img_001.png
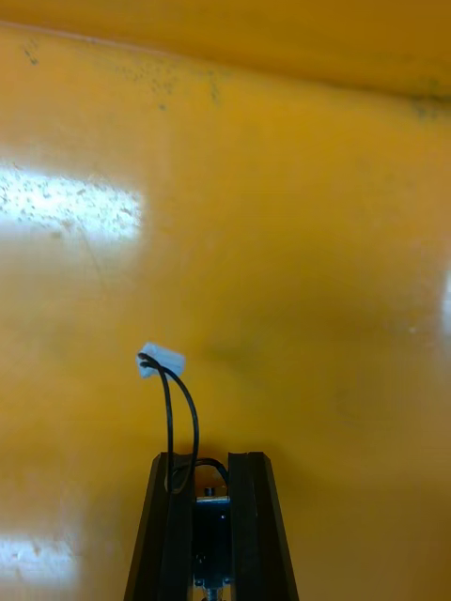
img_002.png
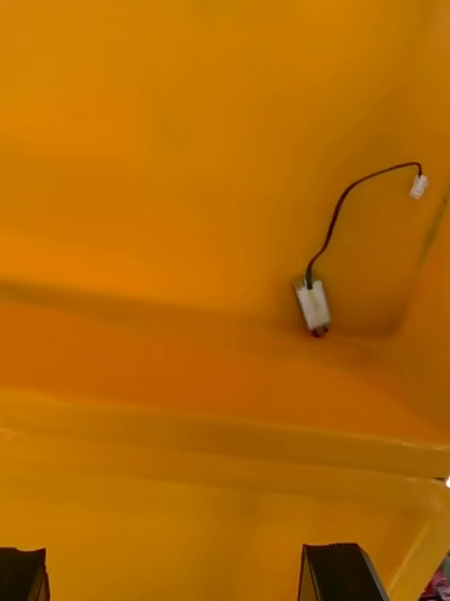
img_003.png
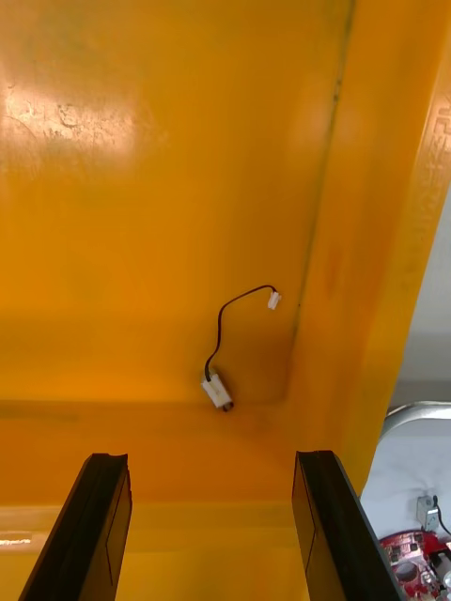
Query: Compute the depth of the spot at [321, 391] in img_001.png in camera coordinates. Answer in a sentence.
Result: The camera sees the spot at [321, 391] in img_001.png at a depth of 11.0 centimeters.
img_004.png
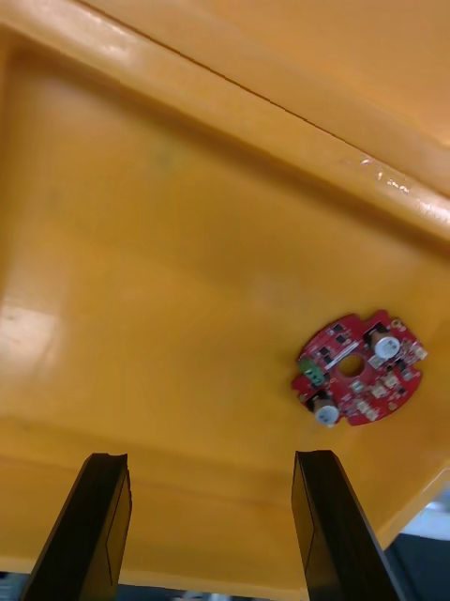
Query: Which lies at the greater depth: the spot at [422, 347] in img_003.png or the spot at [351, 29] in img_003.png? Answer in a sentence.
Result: Of the spot at [422, 347] in img_003.png and the spot at [351, 29] in img_003.png, the one with the larger depth is the spot at [422, 347] in img_003.png.
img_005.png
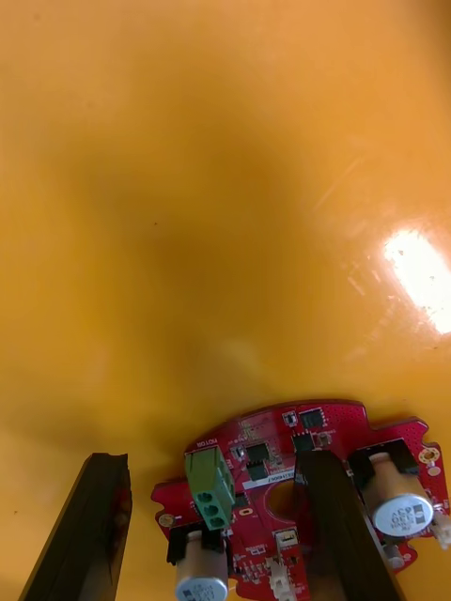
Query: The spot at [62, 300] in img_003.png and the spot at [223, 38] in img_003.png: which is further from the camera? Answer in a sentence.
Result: Depth comparison of the spot at [62, 300] in img_003.png and the spot at [223, 38] in img_003.png: the farther is the spot at [62, 300] in img_003.png.
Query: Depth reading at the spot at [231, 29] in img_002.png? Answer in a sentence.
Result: The depth of the spot at [231, 29] in img_002.png is 19.4 centimeters.
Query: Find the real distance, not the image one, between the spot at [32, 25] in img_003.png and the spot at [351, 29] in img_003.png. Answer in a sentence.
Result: The distance from the spot at [32, 25] in img_003.png to the spot at [351, 29] in img_003.png is 13.9 centimeters.
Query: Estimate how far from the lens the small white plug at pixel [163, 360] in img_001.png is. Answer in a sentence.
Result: The estimated depth of the small white plug at pixel [163, 360] in img_001.png from the camera is 10.8 centimeters.
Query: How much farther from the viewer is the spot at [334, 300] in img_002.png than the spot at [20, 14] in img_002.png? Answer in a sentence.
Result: Compared with the spot at [20, 14] in img_002.png, the spot at [334, 300] in img_002.png is farther from the lens by 6.8 centimeters.
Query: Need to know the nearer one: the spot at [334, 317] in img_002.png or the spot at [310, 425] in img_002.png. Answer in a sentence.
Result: Comparing the spot at [334, 317] in img_002.png with the spot at [310, 425] in img_002.png, the nearer to the camera is the spot at [310, 425] in img_002.png.
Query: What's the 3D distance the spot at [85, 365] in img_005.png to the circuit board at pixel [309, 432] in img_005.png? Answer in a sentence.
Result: The direct distance between the spot at [85, 365] in img_005.png and the circuit board at pixel [309, 432] in img_005.png works out to 6.5 centimeters.
